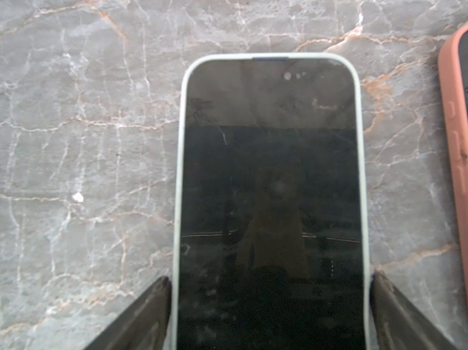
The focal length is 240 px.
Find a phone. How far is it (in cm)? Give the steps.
Location: (271, 307)
Endpoints: (175, 213), (366, 213)
Span in pixels = 366 - 175 = 191 px
True span: about 7.4 cm
Depth = focal length * true span / span in pixels = 240 * 7.4 / 191 = 9.3 cm
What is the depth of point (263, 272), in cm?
9.0
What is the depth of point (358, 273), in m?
0.089
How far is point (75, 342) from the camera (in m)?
0.097
